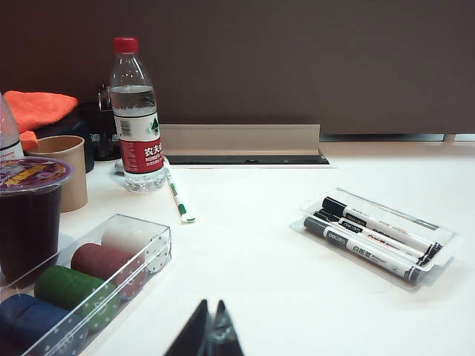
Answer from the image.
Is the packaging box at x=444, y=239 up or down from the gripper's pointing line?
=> Down
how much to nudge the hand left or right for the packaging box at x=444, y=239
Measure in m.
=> Right by 0.232 meters
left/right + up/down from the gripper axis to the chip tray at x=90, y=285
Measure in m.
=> Left by 0.124 meters / down by 0.142 meters
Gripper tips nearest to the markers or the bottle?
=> The markers
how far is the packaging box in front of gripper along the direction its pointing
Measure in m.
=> 0.237 meters
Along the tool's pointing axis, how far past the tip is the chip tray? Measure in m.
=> 0.145 meters
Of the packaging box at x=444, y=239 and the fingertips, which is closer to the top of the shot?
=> The packaging box at x=444, y=239
